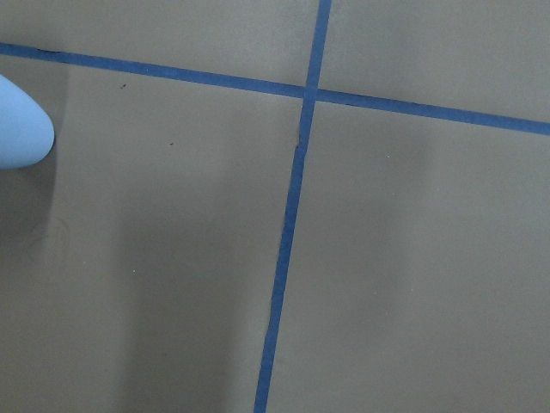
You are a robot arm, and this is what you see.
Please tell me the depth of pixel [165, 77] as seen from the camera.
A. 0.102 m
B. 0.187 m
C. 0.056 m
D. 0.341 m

D.

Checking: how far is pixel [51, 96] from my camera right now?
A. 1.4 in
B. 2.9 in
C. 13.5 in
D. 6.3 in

C.

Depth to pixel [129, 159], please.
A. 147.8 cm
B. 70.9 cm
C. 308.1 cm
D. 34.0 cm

D.

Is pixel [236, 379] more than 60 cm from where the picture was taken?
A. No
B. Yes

A.

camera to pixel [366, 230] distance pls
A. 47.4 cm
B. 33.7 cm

B.

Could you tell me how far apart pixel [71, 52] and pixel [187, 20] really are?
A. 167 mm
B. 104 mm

B.

